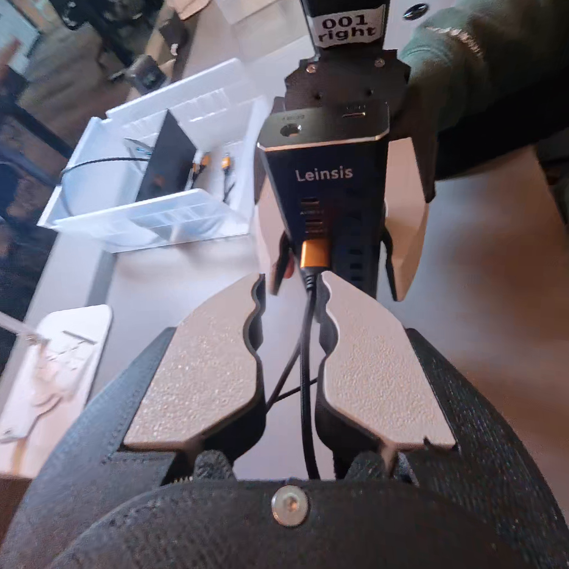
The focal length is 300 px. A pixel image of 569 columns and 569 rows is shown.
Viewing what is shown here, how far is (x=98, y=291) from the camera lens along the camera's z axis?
49.2 centimetres

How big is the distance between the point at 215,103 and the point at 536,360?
0.49 meters

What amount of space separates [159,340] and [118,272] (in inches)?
18.19

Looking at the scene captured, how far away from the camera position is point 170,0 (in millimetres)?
940

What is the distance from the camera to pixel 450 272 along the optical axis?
282 millimetres

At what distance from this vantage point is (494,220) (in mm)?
286

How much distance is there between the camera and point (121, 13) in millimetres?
3563

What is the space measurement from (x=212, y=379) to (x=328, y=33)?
19.7 cm

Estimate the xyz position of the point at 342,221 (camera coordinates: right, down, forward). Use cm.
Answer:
(2.7, -2.9, 14.3)

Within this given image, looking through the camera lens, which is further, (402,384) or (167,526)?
(402,384)

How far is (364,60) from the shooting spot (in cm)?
18.7

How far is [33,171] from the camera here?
0.68 meters

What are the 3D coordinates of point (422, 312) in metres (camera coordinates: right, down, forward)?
(0.128, 0.027, 0.277)

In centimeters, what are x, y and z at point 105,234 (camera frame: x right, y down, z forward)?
(-25.5, -7.0, 44.8)

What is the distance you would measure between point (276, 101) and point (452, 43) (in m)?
0.16

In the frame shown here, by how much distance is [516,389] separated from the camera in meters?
0.22

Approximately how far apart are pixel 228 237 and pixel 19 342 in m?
0.41

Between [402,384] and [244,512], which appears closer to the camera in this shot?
[244,512]

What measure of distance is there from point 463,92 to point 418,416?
29.3 cm

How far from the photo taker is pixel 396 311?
0.29 meters
